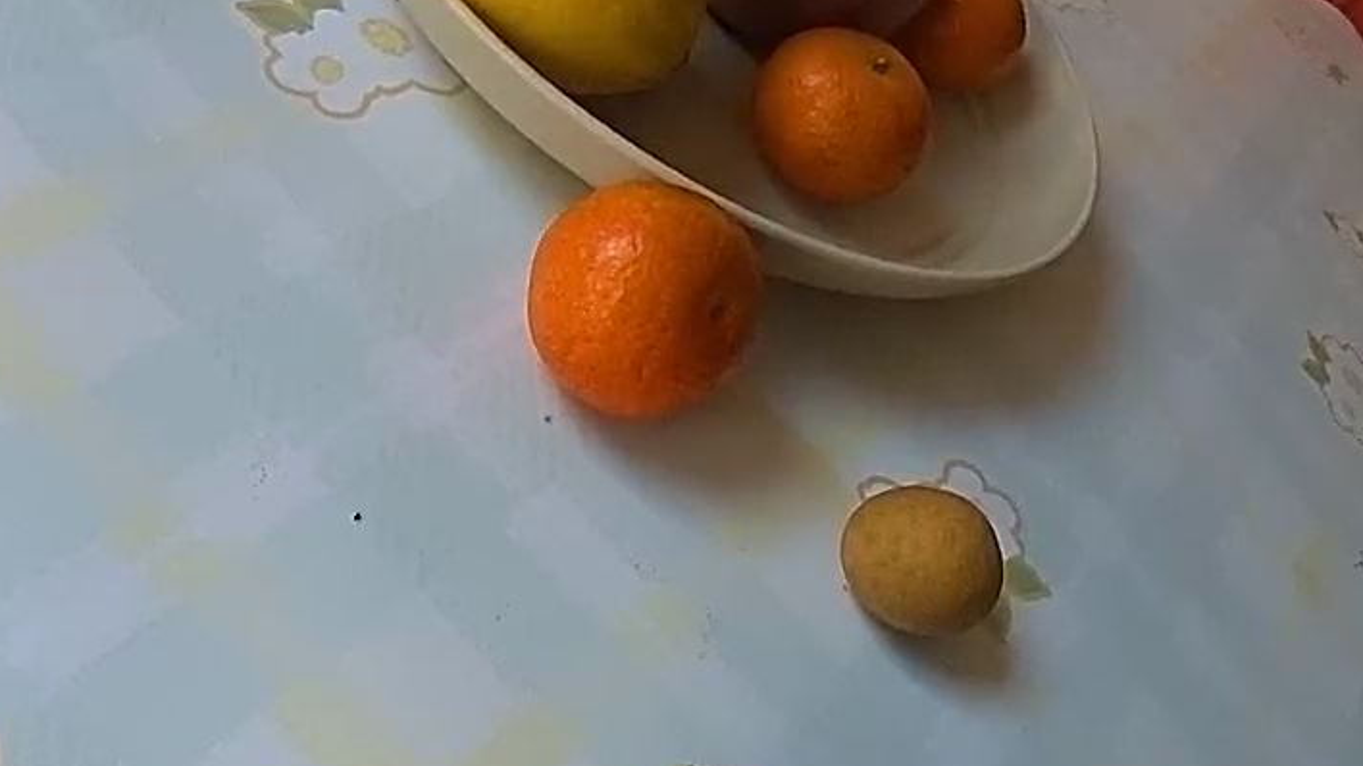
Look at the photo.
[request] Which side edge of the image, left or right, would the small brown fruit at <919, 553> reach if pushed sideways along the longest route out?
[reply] left
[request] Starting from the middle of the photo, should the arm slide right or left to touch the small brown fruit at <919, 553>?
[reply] right
